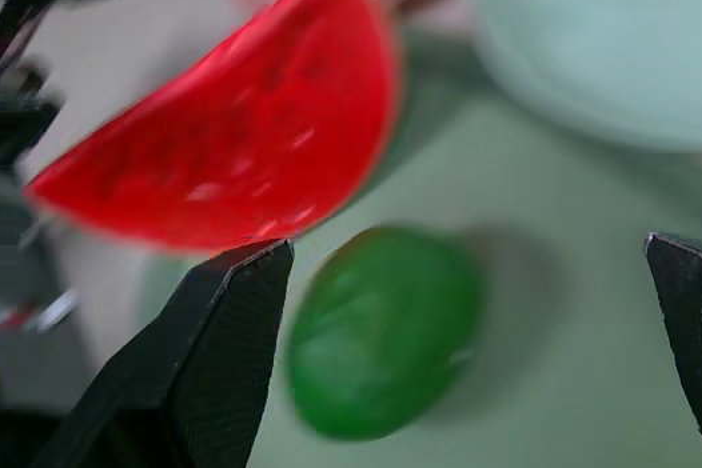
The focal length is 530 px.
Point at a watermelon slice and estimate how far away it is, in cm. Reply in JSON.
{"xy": [252, 144], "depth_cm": 20.3}
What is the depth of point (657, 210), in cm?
17.0
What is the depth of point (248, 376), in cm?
7.7
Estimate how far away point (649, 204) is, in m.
0.172
